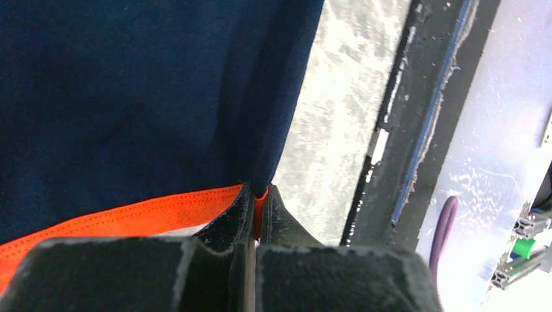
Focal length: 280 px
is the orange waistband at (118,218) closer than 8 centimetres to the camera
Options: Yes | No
No
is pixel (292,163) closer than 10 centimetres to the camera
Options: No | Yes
No
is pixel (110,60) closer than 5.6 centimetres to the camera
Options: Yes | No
No
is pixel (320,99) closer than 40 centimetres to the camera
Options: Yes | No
Yes
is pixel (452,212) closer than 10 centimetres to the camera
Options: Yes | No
No
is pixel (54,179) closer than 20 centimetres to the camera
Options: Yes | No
Yes
